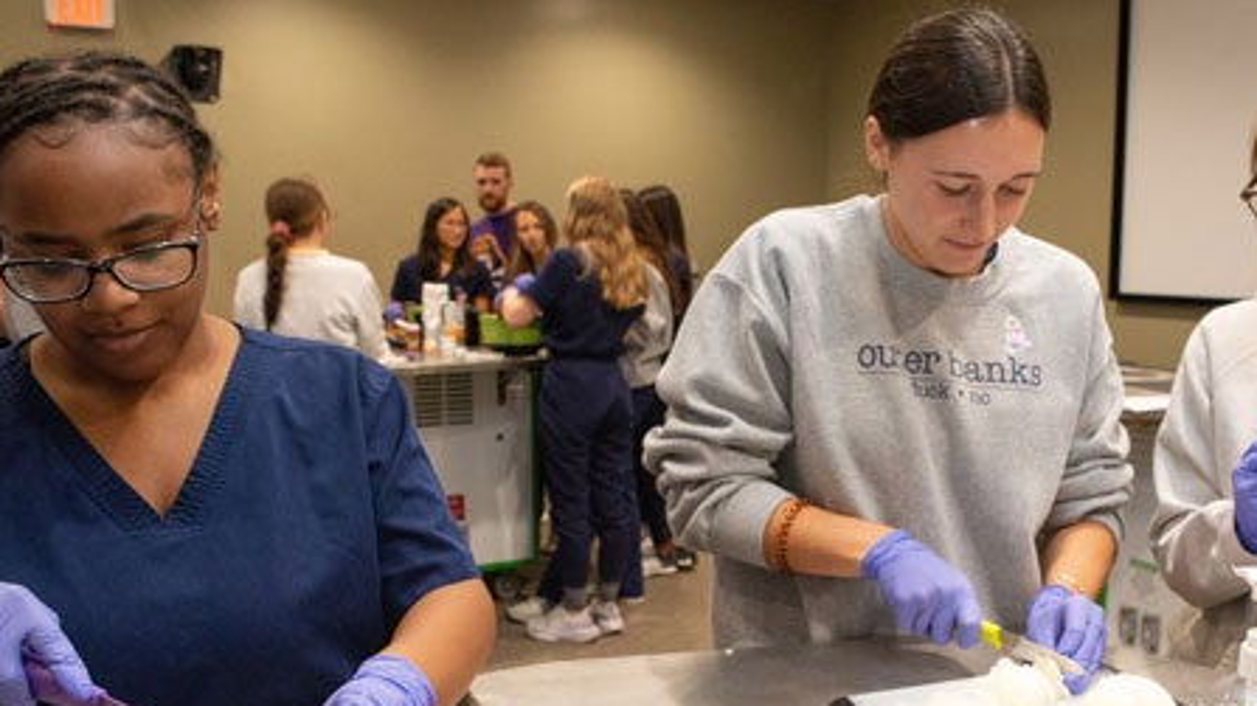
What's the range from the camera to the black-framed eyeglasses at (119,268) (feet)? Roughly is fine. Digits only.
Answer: 4
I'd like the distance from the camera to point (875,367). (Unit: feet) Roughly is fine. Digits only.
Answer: 5
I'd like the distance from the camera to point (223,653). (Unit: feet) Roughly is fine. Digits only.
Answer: 4
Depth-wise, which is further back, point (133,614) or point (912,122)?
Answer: point (912,122)
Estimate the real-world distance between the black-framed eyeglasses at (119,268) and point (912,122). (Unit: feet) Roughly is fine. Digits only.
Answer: 2
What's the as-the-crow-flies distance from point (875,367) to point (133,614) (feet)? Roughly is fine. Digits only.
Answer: 2
